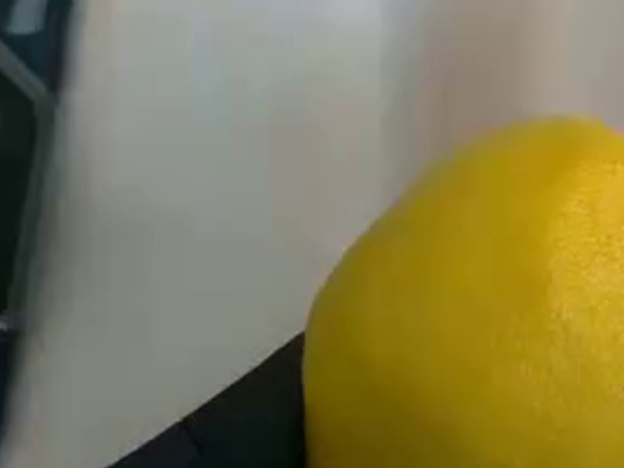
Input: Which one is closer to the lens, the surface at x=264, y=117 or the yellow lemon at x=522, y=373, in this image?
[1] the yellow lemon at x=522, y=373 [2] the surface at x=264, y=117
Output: [1]
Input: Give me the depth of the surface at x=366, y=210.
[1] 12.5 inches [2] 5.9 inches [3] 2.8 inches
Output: [2]
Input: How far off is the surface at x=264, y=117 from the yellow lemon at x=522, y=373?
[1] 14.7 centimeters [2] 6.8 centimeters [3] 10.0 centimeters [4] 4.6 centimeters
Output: [3]
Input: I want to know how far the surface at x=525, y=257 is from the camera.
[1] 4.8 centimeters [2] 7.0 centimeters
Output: [2]
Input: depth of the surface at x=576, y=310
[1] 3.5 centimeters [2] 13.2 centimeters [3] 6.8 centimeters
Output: [3]
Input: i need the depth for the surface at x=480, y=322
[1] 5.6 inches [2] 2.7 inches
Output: [2]
